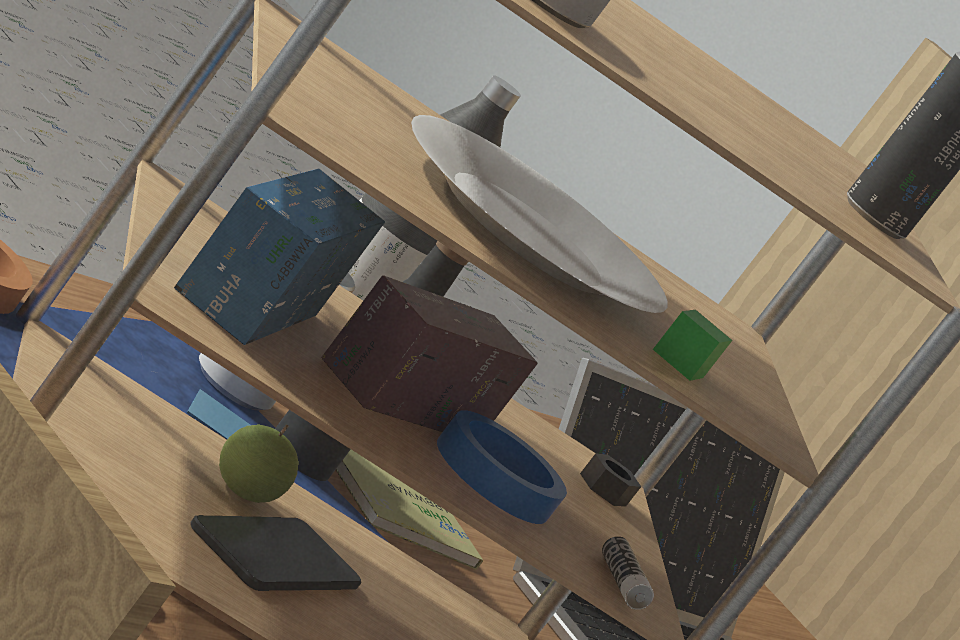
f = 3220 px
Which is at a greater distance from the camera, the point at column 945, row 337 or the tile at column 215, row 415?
Probably the tile at column 215, row 415.
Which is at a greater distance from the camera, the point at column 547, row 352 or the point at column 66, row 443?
Probably the point at column 547, row 352.
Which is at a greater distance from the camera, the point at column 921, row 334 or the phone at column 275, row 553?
Probably the point at column 921, row 334.
